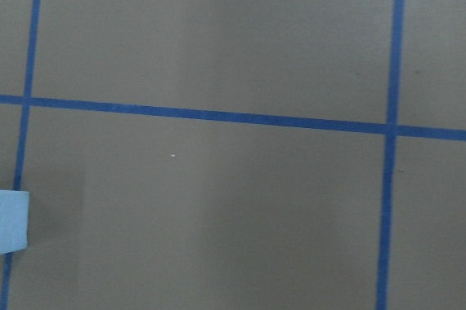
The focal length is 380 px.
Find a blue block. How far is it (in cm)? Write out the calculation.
Location: (13, 201)
Edge pixels: (14, 191), (14, 250)
Apparent size = 250 - 191 = 59 px
Actual size: about 6.8 cm
Depth = focal length * actual size / apparent size = 380 * 6.8 / 59 = 43.8 cm
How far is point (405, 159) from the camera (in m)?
0.361
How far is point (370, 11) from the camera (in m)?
0.382
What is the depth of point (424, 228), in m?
0.353
